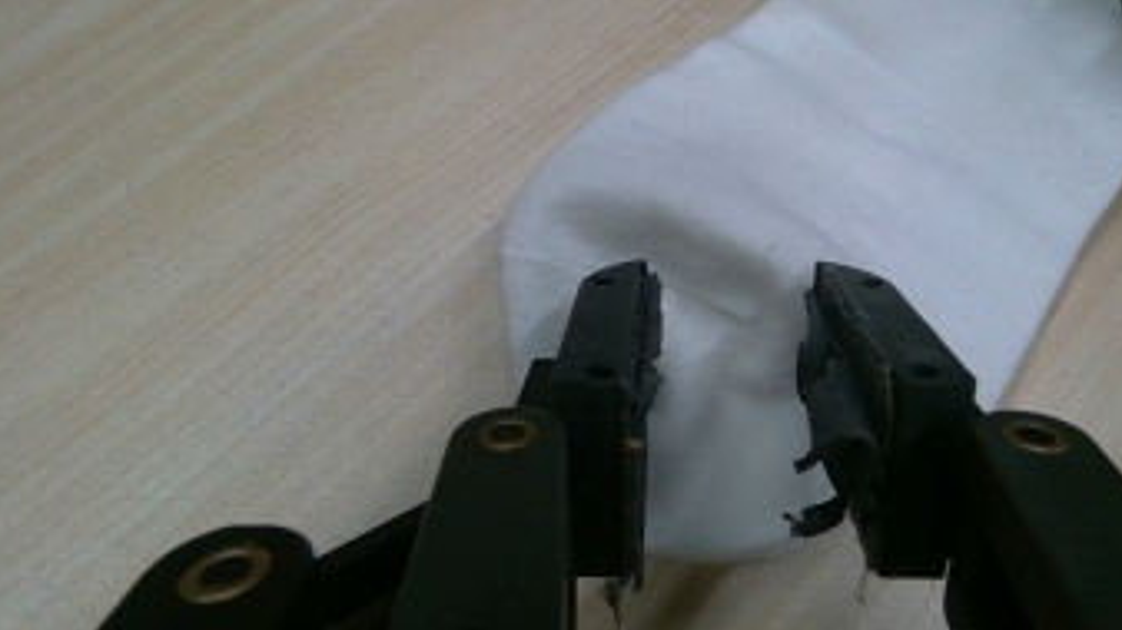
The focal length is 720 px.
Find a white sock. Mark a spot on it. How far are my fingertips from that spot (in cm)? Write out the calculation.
Where the fingertips would meet: at (732, 336), depth ≈ 11.4 cm
White sock: at (907, 130), depth ≈ 14.4 cm
Ahead = object depth - fingertip depth = 14.4 - 11.4 = 3.0 cm
Right of the fingertips ≈ 3.8 cm
Down from the fingertips ≈ -3.9 cm
Straight-line distance = √(ahead² + right² + down²) = √(3.0² + 3.8² + (-3.9)²) = 6.2 cm
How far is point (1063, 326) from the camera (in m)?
0.137
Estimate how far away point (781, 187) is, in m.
0.118
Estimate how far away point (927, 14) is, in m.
0.163
